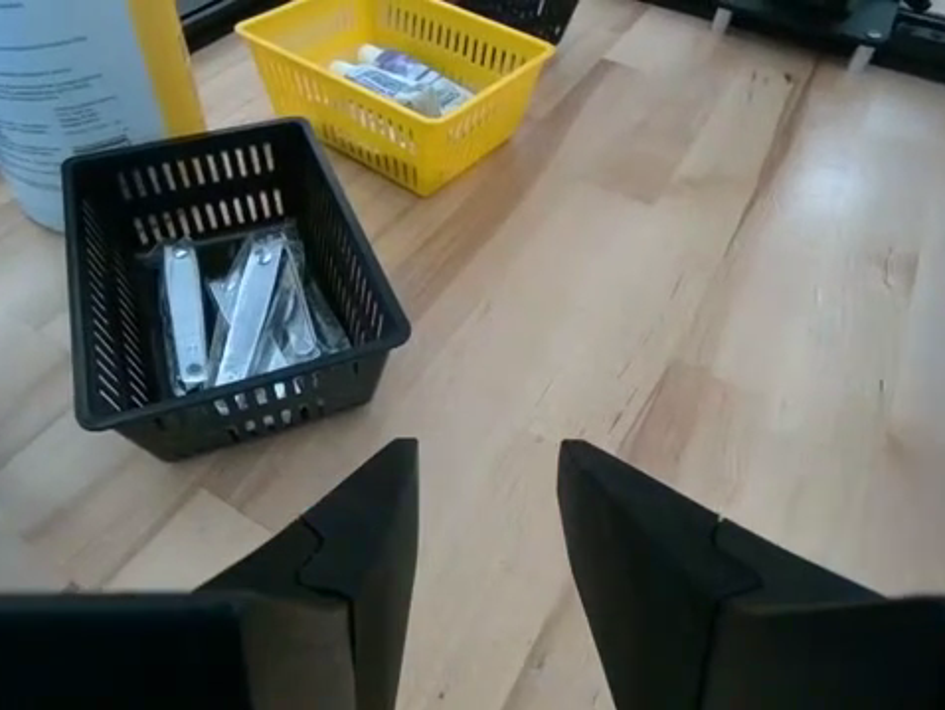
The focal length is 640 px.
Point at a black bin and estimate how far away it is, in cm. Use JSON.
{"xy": [220, 184], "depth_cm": 31.4}
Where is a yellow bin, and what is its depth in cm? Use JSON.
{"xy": [418, 149], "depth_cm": 33.0}
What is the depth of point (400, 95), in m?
0.385
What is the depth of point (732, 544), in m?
0.067
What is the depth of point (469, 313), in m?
0.308
